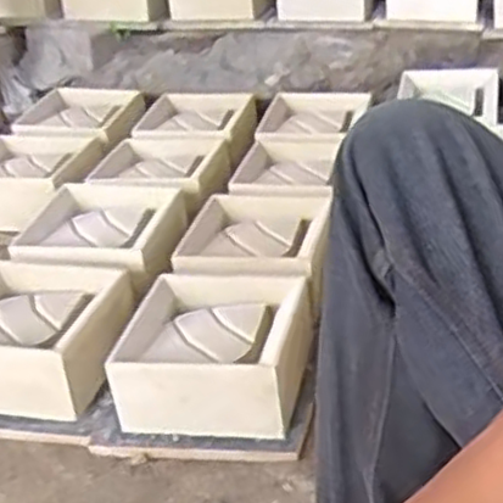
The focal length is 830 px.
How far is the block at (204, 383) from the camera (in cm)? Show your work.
Endpoints: (109, 356), (310, 356)
Actual span ≈ 25.8 cm
Span in the image = 310 - 109 = 201 px
Distance from the camera = focal length * actual span / span in the image = 830 * 25.8 / 201 = 106.5 cm
